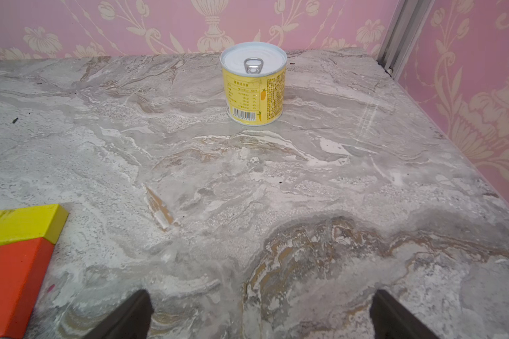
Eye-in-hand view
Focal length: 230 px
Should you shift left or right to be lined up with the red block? left
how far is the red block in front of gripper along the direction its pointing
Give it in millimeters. 29 mm
